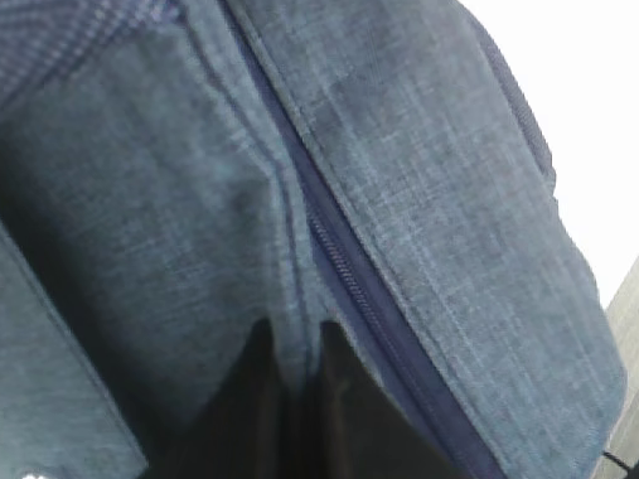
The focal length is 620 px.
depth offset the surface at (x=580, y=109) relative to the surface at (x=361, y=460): 38.0 centimetres.
